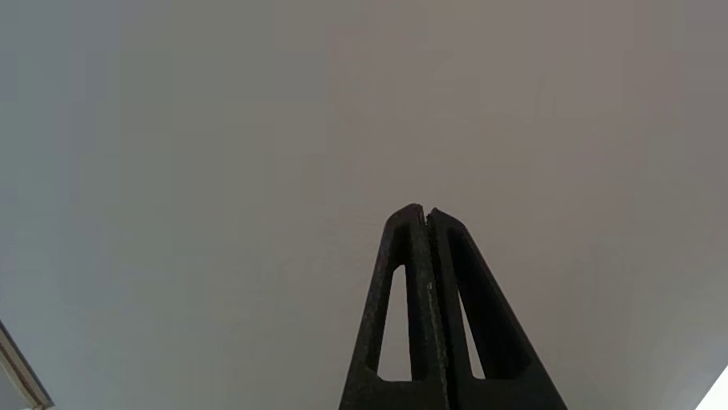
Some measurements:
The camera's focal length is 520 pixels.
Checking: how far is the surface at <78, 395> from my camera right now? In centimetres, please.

82.3 cm

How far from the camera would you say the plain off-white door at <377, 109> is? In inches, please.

18.4 in

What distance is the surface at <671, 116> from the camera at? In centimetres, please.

43.5 cm

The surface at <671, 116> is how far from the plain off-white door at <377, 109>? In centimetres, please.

24.7 cm

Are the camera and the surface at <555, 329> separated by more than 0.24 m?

yes

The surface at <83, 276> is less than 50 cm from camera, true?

no

